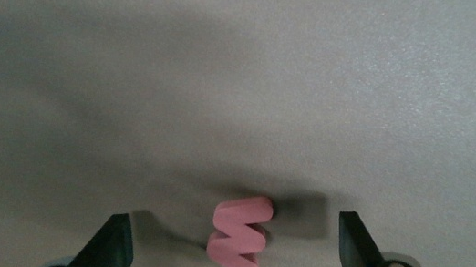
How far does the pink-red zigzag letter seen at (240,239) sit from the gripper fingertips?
0.6 inches.
